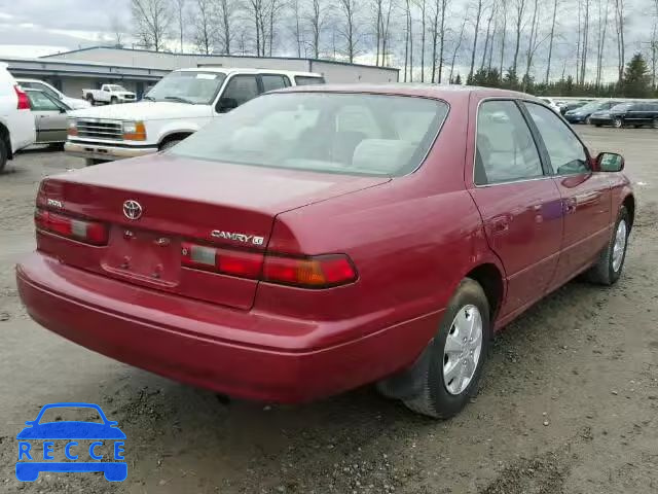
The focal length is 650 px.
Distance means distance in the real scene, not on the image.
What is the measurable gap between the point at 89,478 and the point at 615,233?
435cm

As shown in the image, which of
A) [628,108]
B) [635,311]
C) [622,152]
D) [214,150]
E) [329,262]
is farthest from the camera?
[628,108]

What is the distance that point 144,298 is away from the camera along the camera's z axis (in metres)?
2.63

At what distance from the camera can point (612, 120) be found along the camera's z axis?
3822cm

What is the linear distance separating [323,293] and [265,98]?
2.10m

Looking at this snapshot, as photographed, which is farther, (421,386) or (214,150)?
(214,150)

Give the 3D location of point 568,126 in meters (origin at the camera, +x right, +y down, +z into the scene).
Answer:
(1.76, -0.89, 4.82)

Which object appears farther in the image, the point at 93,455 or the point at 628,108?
the point at 628,108

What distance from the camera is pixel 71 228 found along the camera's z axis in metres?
2.94

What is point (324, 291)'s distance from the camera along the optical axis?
2352 mm

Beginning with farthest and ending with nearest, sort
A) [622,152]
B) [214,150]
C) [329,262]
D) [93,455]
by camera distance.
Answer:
[622,152] > [214,150] > [93,455] > [329,262]

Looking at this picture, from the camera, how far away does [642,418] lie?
331cm

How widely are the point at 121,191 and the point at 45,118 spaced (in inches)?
517

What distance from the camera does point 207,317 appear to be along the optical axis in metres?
2.47

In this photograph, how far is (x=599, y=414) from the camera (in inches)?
132

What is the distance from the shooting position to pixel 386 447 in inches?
118

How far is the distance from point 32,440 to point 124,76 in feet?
184

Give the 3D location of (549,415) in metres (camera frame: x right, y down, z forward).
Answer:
(1.12, 0.85, 3.31)

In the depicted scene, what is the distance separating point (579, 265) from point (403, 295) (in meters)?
2.45

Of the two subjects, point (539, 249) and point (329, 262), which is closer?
point (329, 262)

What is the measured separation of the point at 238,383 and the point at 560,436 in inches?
65.2

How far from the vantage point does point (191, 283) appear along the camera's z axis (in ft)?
8.39

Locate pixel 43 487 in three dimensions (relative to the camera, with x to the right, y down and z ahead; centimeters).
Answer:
(-115, 96, 263)
